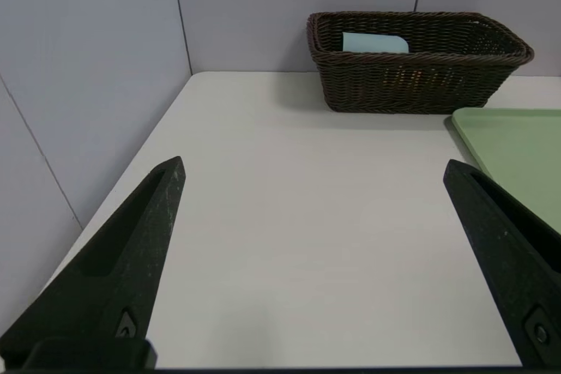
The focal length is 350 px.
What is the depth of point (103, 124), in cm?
40.7
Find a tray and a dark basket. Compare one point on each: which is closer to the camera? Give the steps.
Tray: at (556, 166), depth: about 41.7 cm
Dark basket: at (420, 79), depth: about 47.9 cm
Compare the depths: 41.7 < 47.9
Closer: tray
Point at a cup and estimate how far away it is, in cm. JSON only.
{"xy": [375, 42], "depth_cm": 55.4}
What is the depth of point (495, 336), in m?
0.259
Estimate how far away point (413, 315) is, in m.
0.273
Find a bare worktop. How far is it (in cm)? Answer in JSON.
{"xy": [290, 226], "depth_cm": 35.2}
